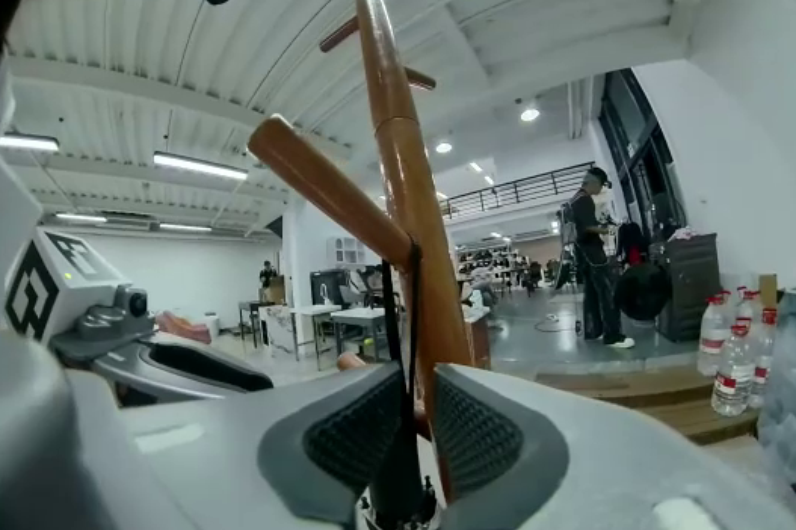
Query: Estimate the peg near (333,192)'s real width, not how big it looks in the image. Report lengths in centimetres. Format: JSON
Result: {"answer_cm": 1.8}
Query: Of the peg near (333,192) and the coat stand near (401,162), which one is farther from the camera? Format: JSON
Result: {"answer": "coat stand"}
